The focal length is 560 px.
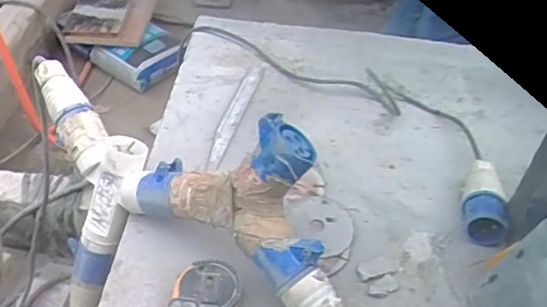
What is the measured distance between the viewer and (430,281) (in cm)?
58.7

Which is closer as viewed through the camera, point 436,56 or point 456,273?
point 456,273

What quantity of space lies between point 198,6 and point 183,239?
5.002 ft

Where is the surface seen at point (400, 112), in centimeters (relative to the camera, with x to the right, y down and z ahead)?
(17.5, -5.7, 76.8)

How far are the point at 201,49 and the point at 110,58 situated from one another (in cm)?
101.4

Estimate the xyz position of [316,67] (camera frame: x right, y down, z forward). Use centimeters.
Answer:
(6.3, -12.7, 81.5)

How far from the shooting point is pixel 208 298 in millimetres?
524

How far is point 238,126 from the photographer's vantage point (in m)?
0.752

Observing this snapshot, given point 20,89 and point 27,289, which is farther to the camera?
point 20,89

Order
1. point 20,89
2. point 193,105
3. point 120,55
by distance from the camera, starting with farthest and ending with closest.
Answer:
1. point 120,55
2. point 20,89
3. point 193,105

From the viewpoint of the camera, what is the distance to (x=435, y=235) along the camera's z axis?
63.0 centimetres

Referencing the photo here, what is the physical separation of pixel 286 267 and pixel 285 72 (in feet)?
1.282

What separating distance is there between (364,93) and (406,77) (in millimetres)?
96

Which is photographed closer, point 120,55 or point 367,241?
point 367,241

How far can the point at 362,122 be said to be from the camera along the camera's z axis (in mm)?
749

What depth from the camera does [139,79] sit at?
173.9cm

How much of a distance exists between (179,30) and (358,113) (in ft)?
4.416

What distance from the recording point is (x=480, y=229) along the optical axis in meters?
0.606

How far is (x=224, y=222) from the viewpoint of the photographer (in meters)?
0.550

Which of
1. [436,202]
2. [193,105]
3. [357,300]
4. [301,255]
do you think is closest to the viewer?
[301,255]

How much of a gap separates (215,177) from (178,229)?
106 mm

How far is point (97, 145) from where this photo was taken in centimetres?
64.0

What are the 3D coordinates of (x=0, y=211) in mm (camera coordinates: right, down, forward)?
(-655, 138, 1335)
